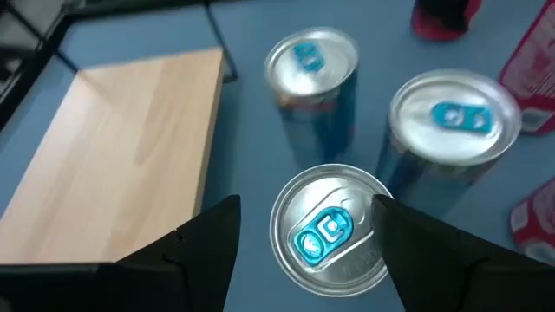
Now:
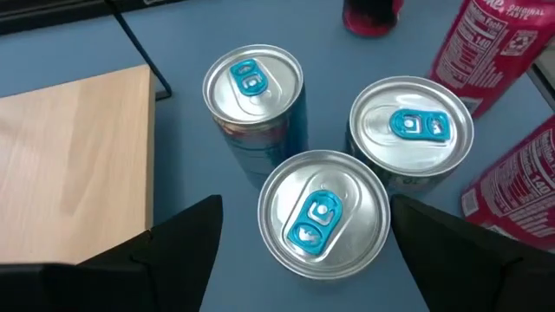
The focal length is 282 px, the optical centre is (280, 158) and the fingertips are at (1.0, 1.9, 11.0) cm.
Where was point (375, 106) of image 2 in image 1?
[421, 95]
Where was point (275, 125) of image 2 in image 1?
[323, 101]
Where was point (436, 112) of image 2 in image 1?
[481, 107]
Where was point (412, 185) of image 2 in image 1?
[448, 173]
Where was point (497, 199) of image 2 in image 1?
[549, 213]
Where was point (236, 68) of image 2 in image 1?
[297, 47]
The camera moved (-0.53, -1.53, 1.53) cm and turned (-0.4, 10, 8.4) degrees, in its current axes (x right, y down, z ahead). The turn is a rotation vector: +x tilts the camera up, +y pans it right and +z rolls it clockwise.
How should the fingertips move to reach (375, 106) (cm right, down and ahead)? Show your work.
In image 1: (421, 95)
Lens distortion: small
Corrected for the turn = (421, 95) rotated by (0.4, -10, -8.4) degrees = (354, 82)
Shift in y = 82 - 106 = -24 px
Pixels from centre = 82 - 158 = -76 px
Depth = (focal length * move down - pixels from centre * move ahead) / shift = (282 * (-1.53) - (-76) * 1.53) / (-24) = (-431.46 - (-116.28)) / (-24) = -315.18 / (-24) = 13.1 cm
Right of the camera = (x - centre x) * depth / focal length = (375 - 280) * 13.1 / 282 = 4.4 cm
Down from the camera = (y - centre y) * depth / focal length = (106 - 158) * 13.1 / 282 = -2.4 cm
From the fingertips = (right, down, depth) - fingertips = (4.4, -2.4, 13.1) - (1.0, 1.9, 11.0) = (3.4, -4.3, 2.1) cm
Between the fingers? no
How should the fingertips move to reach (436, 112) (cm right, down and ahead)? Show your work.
In image 1: (481, 107)
Lens distortion: small
Corrected for the turn = (481, 107) rotated by (0.4, -10, -8.4) degrees = (406, 87)
Shift in x = 406 - 436 = -30 px
Pixels from centre = 406 - 280 = 126 px
Depth = (focal length * move right - pixels from centre * move ahead) / shift = (282 * (-0.53) - 126 * 1.53) / (-30) = (-149.46 - 192.78) / (-30) = -342.24 / (-30) = 11.4 cm
Right of the camera = (x - centre x) * depth / focal length = (436 - 280) * 11.4 / 282 = 6.3 cm
Down from the camera = (y - centre y) * depth / focal length = (112 - 158) * 11.4 / 282 = -1.9 cm
From the fingertips = (right, down, depth) - fingertips = (6.3, -1.9, 11.4) - (1.0, 1.9, 11.0) = (5.3, -3.8, 0.4) cm
Between the fingers? no
